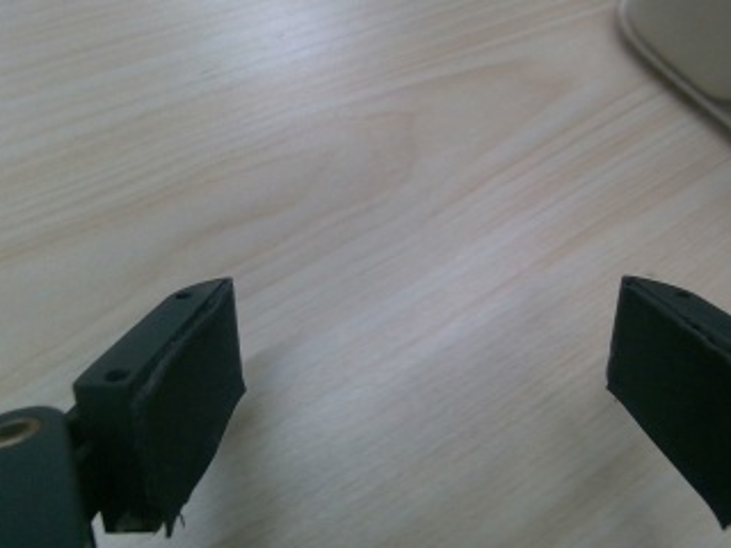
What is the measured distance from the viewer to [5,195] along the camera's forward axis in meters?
0.135

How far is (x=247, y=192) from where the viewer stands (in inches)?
5.41

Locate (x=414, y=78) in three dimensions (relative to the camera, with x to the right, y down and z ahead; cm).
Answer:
(1.6, -6.4, 16.2)

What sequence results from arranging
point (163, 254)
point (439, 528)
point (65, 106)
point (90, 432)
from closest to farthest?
1. point (90, 432)
2. point (439, 528)
3. point (163, 254)
4. point (65, 106)

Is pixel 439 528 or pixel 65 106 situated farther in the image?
pixel 65 106

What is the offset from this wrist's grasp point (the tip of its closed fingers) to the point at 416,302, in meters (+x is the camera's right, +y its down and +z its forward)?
(0.001, 0.000, 0.010)

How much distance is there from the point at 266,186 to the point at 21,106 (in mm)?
81

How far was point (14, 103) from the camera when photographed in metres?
0.151

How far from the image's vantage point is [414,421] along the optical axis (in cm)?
10.9

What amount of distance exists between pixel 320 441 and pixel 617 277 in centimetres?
8.7

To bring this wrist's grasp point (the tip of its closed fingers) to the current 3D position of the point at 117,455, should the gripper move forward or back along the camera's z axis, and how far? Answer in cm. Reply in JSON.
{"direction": "back", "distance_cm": 5.1}

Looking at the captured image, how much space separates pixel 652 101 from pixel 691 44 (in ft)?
0.062

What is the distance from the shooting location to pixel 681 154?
15.1 centimetres

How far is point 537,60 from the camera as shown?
0.169m

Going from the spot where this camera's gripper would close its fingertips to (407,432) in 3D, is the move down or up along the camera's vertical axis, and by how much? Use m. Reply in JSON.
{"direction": "down", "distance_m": 0.027}

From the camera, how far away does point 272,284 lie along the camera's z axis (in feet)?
0.408

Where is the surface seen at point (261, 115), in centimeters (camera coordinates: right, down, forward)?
(-3.2, -4.8, 15.2)

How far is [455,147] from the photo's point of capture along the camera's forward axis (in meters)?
0.149

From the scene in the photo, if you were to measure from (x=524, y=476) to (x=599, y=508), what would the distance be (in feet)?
0.054

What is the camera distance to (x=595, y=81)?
166 millimetres

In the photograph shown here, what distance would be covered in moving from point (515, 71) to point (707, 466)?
13.6 cm

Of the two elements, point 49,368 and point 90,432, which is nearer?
point 90,432

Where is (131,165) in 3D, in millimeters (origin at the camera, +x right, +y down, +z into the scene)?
(-66, -31, 141)

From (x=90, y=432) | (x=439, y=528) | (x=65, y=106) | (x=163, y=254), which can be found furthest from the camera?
(x=65, y=106)

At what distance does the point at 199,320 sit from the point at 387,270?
0.189ft

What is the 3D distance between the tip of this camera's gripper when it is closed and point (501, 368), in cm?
2.5

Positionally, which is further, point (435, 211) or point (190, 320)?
point (435, 211)
